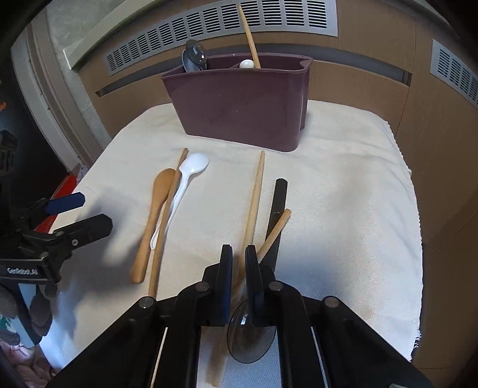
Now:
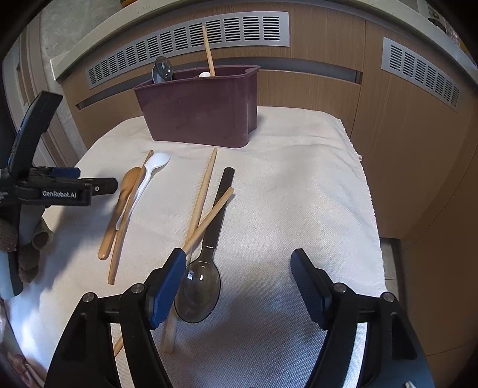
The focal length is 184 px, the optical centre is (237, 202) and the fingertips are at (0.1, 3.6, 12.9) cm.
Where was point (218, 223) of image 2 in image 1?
[274, 252]
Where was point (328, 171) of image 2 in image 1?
[384, 193]
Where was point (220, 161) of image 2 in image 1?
[269, 169]
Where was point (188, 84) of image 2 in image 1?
[228, 75]
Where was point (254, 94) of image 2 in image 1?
[306, 91]
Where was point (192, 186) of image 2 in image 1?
[238, 200]
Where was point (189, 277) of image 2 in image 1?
[242, 323]
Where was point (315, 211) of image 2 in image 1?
[372, 242]
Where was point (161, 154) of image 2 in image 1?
[198, 156]
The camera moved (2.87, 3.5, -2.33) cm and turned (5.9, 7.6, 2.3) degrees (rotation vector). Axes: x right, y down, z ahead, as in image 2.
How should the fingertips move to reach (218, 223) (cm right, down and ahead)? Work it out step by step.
In image 1: (274, 252)
Lens distortion: small
Corrected for the turn = (274, 252) rotated by (-5.9, -7.6, -2.3) degrees = (252, 271)
Shift in y = 271 − 223 = 48 px
Pixels from centre = 271 − 202 = 69 px
Depth = (focal length × move down − pixels from centre × move ahead) / shift = (184 × 3.5 − 69 × (-2.33)) / 48 = (644 − (-160.77)) / 48 = 804.77 / 48 = 16.8 cm
Right of the camera = (x − centre x) × depth / focal length = (218 − 237) × 16.8 / 184 = -1.7 cm
Down from the camera = (y − centre y) × depth / focal length = (223 − 202) × 16.8 / 184 = 1.9 cm
From the fingertips = (right, down, depth) − fingertips = (-1.7, 1.9, 16.8) − (0.1, 3.6, 12.9) = (-1.8, -1.7, 3.9) cm
Between the fingers? no
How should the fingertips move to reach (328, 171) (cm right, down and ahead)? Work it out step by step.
In image 1: (384, 193)
Lens distortion: noticeable, but triangulation still works here
Corrected for the turn = (384, 193) rotated by (-5.9, -7.6, -2.3) degrees = (347, 207)
Shift in y = 207 − 171 = 36 px
Pixels from centre = 207 − 202 = 5 px
Depth = (focal length × move down − pixels from centre × move ahead) / shift = (184 × 3.5 − 5 × (-2.33)) / 36 = (644 − (-11.65)) / 36 = 655.65 / 36 = 18.2 cm
Right of the camera ≈ 9.9 cm
Down from the camera ≈ -3.4 cm
From the fingertips = (right, down, depth) − fingertips = (9.9, -3.4, 18.2) − (0.1, 3.6, 12.9) = (9.8, -7.0, 5.3) cm
Between the fingers? no
